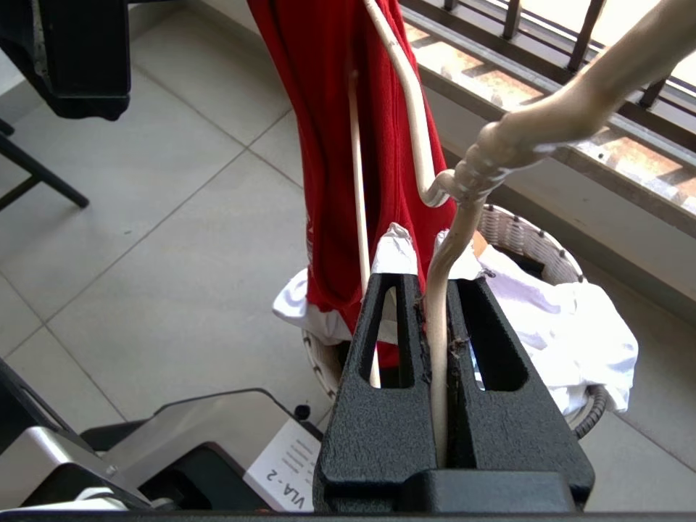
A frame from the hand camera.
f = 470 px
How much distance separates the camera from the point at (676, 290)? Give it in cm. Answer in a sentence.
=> From the lens, the point at (676, 290) is about 83.5 cm away.
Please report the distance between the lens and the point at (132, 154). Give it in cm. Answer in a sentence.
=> In camera coordinates, the point at (132, 154) has a depth of 127.3 cm.
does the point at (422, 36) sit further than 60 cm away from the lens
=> yes
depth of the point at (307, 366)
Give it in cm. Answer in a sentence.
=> The point at (307, 366) appears at a camera distance of 95.0 cm.
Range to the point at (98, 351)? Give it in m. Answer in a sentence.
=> The distance between the lens and the point at (98, 351) is 1.039 m.
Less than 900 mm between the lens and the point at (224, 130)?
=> no
